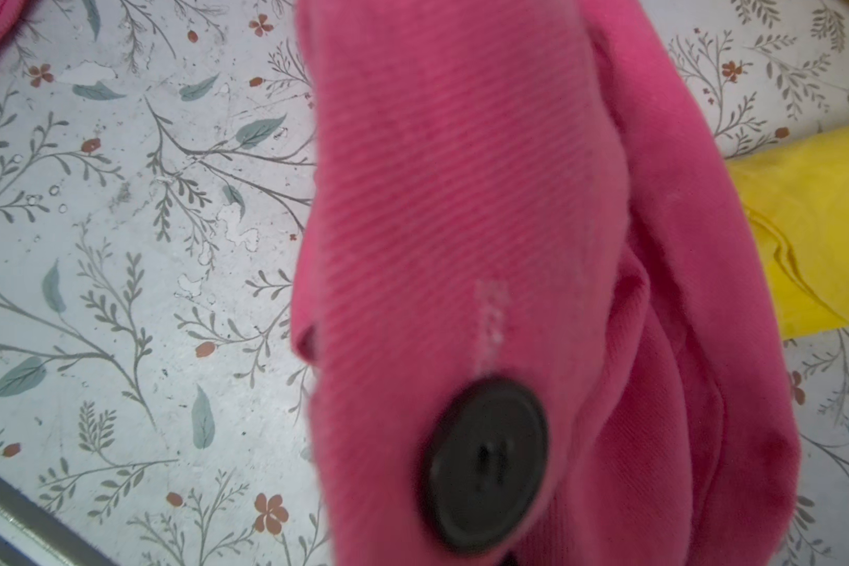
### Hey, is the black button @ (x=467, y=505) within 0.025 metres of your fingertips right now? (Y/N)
N

